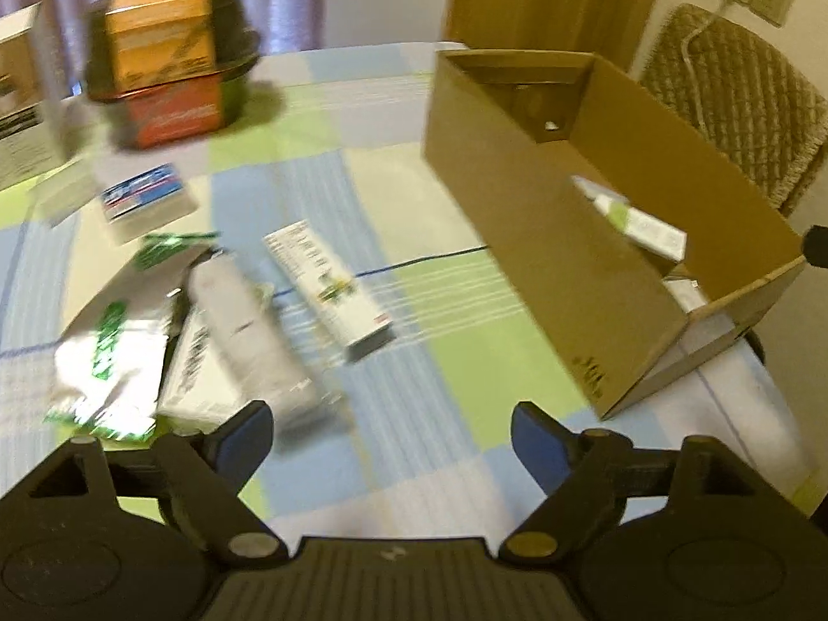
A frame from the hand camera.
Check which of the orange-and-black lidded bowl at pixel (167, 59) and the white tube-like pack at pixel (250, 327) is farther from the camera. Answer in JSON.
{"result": "orange-and-black lidded bowl"}
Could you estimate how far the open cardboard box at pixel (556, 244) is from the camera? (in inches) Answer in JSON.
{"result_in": 12.7}
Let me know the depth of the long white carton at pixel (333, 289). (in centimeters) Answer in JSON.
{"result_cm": 34.9}
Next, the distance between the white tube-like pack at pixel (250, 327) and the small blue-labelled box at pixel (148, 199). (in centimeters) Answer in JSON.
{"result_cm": 19.1}
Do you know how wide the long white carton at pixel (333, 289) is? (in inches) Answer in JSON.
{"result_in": 1.6}
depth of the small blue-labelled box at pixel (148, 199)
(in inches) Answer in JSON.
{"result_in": 15.2}
